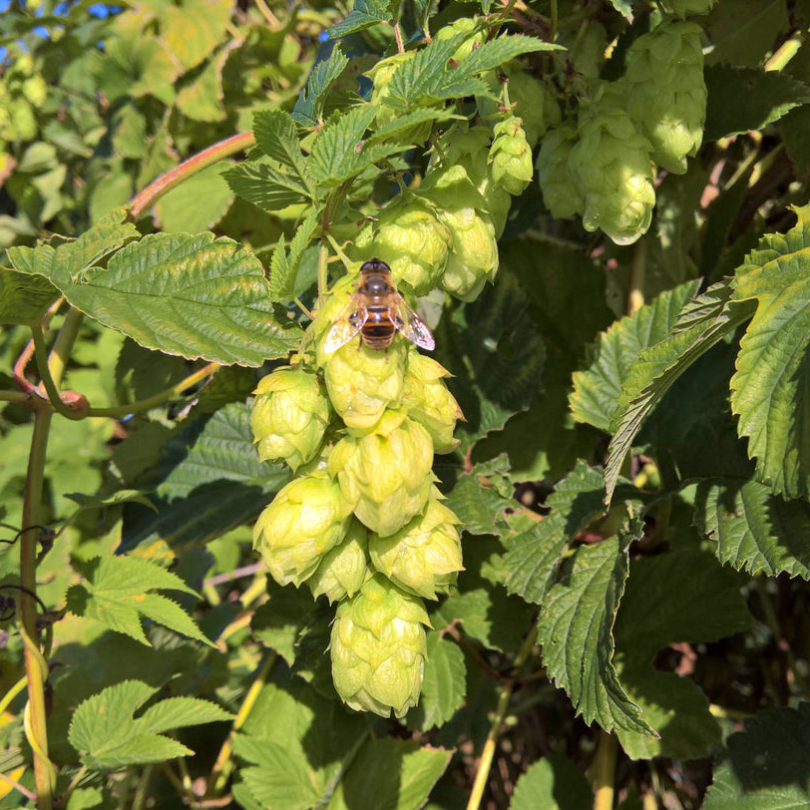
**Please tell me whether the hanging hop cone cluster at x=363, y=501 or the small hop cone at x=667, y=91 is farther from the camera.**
My answer is the small hop cone.

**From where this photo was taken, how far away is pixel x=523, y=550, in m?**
Depth: 0.253 m.

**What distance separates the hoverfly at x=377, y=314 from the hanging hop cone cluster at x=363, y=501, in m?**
I'd say 0.031 m.

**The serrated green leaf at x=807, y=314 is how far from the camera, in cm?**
It's roughly 18.4 cm from the lens.

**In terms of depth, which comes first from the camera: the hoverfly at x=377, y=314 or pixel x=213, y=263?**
It's the hoverfly at x=377, y=314.

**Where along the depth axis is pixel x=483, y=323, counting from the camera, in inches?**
The depth is 11.3 in.

